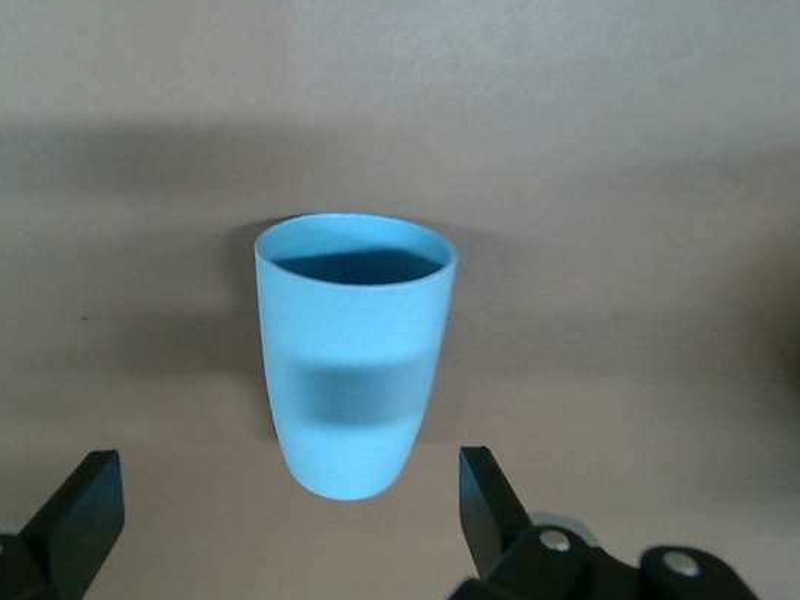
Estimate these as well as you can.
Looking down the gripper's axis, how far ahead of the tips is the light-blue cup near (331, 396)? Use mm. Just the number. 55
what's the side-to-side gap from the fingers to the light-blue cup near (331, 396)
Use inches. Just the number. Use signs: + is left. -0.5
